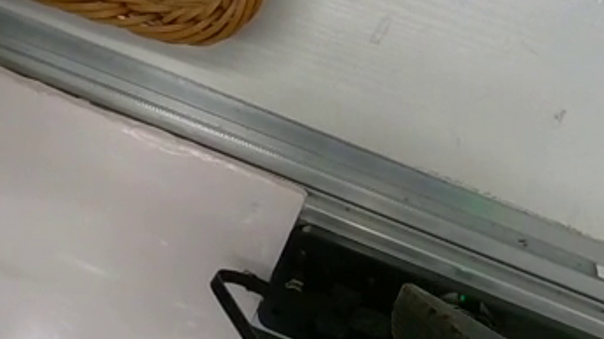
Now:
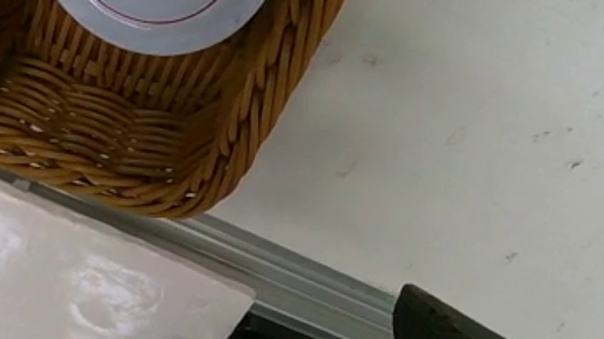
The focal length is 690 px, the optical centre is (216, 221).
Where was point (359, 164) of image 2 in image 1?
[391, 25]
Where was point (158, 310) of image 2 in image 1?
[212, 223]
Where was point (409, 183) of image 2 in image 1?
[443, 40]
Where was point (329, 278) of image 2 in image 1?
[378, 168]
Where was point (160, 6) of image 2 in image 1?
out of view
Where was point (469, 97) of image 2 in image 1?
out of view
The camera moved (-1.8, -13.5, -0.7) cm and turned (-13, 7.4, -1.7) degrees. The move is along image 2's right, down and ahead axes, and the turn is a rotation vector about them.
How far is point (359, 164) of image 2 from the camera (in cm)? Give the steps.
In image 1: (391, 25)
Lens distortion: small
Corrected for the turn = (391, 25) rotated by (13, -7.4, 1.7) degrees = (319, -147)
Parallax in y = -147 − 164 = -311 px
Pixels from centre = -147 − 221 = -368 px
Depth = (focal length × move down − pixels from centre × move ahead) / parallax = (690 × (-13.5) − (-368) × (-0.7)) / (-311) = (-9315 − 257.6) / (-311) = -9572.6 / (-311) = 30.8 cm
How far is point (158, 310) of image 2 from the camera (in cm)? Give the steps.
In image 1: (212, 223)
Lens distortion: small
Corrected for the turn = (212, 223) rotated by (13, -7.4, 1.7) degrees = (123, 61)
Parallax in y = 61 − 310 = -249 px
Pixels from centre = 61 − 221 = -160 px
Depth = (focal length × move down − pixels from centre × move ahead) / parallax = (690 × (-13.5) − (-160) × (-0.7)) / (-249) = (-9315 − 112) / (-249) = -9427 / (-249) = 37.9 cm
